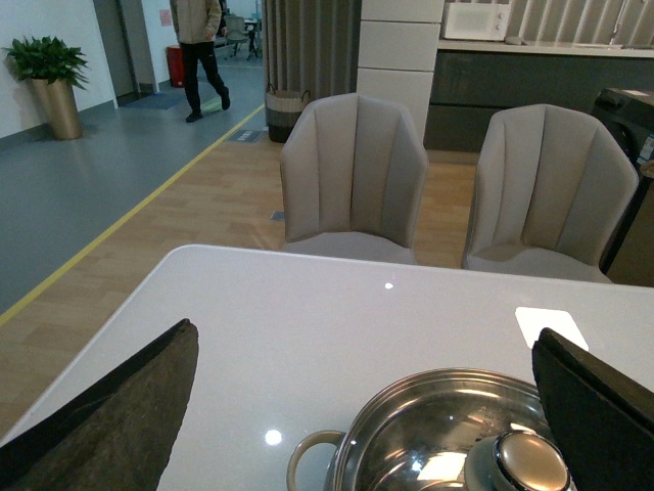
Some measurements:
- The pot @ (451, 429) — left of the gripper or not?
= no
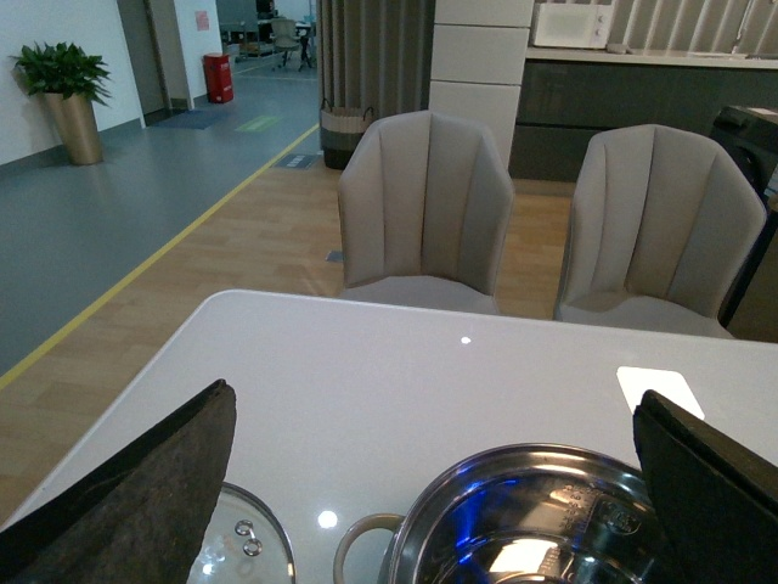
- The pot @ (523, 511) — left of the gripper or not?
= no
